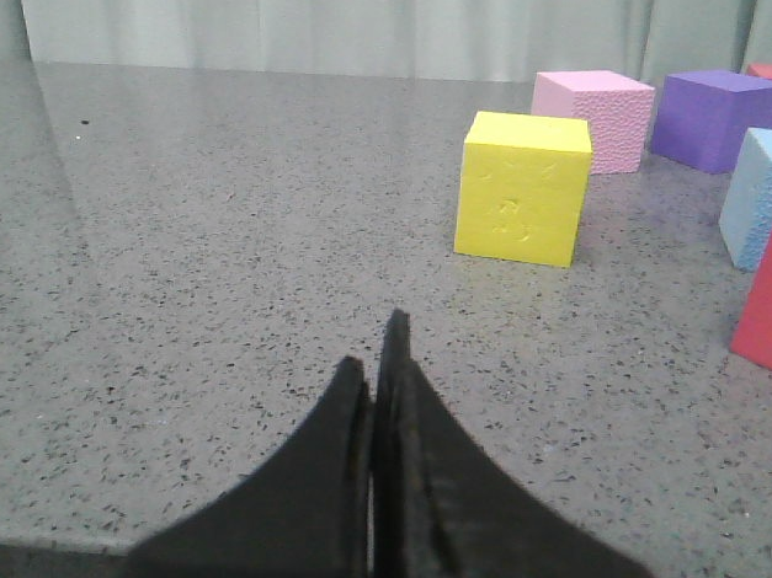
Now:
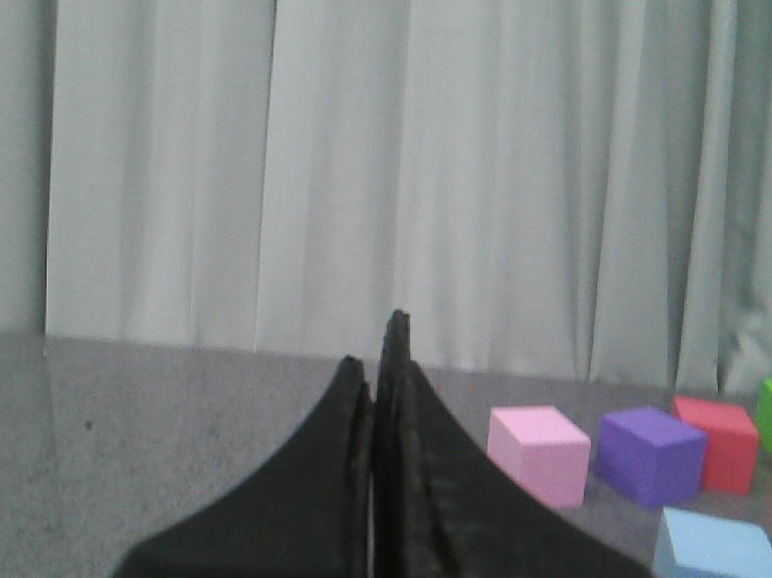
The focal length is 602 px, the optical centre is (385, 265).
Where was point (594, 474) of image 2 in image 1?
[651, 151]
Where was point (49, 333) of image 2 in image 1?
[36, 59]
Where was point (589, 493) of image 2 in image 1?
[645, 163]
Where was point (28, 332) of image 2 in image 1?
[12, 59]
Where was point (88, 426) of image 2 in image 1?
[84, 121]
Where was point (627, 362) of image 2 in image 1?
[685, 61]
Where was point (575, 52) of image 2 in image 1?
out of view
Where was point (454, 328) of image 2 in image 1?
[488, 32]
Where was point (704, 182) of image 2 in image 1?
out of view
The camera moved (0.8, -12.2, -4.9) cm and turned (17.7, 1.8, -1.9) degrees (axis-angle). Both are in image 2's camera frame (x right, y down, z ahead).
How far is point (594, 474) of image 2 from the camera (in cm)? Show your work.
In image 1: (651, 151)
Lens distortion: small
With the camera's turn undone = (651, 151) rotated by (-17.7, -1.8, 1.9) degrees = (627, 347)
Parallax in y = 347 − 474 = -127 px
Pixels from centre = 347 − 265 = 82 px
Depth = (focal length × move down − pixels from centre × move ahead) / parallax = (602 × (-12.2) − 82 × (-4.9)) / (-127) = (-7344.4 − (-401.8)) / (-127) = -6942.6 / (-127) = 54.7 cm
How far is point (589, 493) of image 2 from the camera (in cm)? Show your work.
In image 1: (645, 163)
Lens distortion: small
With the camera's turn undone = (645, 163) rotated by (-17.7, -1.8, 1.9) degrees = (622, 359)
Parallax in y = 359 − 493 = -134 px
Pixels from centre = 359 − 265 = 94 px
Depth = (focal length × move down − pixels from centre × move ahead) / parallax = (602 × (-12.2) − 94 × (-4.9)) / (-134) = (-7344.4 − (-460.6)) / (-134) = -6883.8 / (-134) = 51.4 cm
